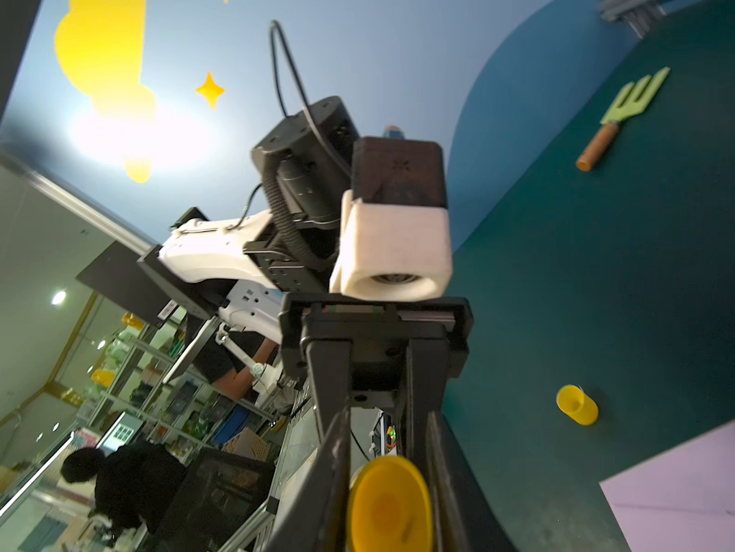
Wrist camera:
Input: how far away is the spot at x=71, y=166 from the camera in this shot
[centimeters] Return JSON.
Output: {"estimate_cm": 69.6}
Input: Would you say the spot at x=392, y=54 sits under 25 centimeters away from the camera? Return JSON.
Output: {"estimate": false}
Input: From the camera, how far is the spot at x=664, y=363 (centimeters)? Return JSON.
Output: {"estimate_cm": 26.4}
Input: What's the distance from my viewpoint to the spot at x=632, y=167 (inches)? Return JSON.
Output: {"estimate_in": 15.7}
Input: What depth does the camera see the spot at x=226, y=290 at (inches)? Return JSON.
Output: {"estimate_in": 16.2}
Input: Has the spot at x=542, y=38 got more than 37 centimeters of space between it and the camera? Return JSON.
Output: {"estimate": true}
